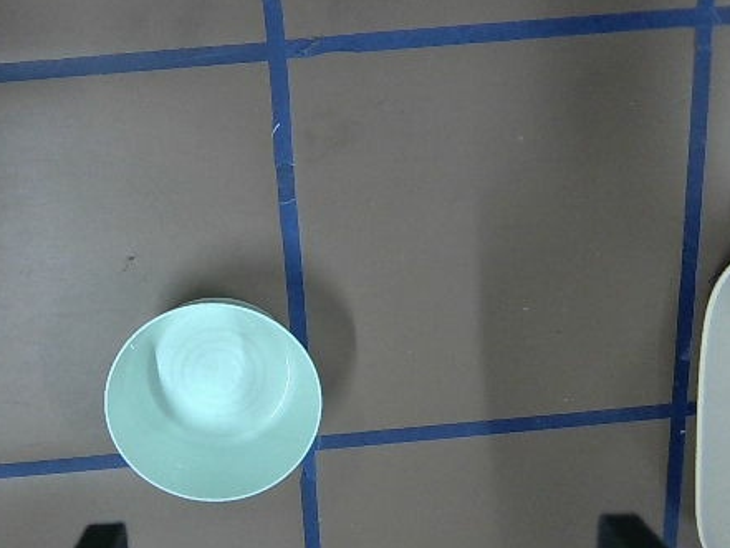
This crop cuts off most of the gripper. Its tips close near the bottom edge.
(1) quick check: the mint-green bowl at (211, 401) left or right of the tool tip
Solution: Left.
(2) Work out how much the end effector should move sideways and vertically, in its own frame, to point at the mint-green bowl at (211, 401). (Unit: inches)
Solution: Left: 2.7 in; down: 2.2 in.
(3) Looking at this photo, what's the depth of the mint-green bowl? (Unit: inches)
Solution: 18.2 in.
